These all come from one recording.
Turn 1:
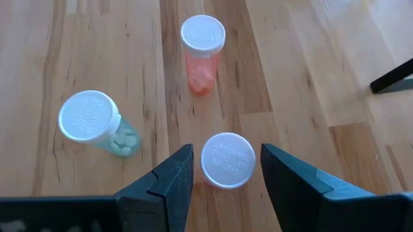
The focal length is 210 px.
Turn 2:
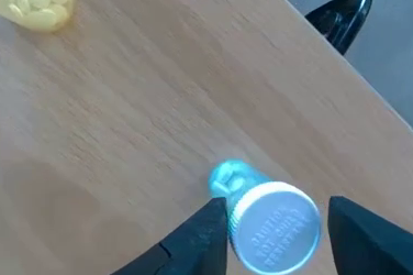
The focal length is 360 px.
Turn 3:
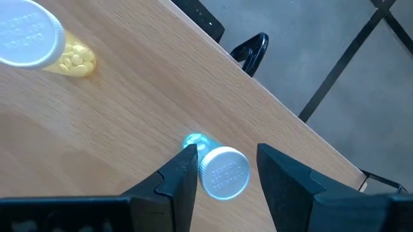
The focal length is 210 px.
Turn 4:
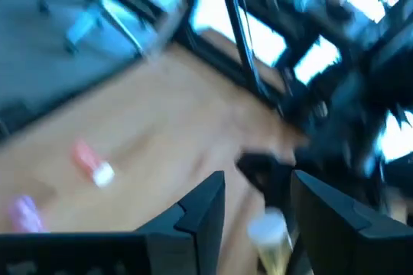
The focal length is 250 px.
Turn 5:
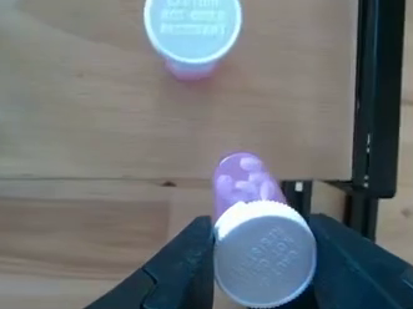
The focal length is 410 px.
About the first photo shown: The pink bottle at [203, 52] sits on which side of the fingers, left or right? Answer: left
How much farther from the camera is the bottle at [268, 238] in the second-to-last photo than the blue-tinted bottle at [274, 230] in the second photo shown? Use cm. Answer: 6.5 cm
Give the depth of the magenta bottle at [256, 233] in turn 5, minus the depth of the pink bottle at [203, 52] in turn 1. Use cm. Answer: -2.5 cm
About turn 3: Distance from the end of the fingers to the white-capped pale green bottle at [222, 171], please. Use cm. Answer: 1.5 cm
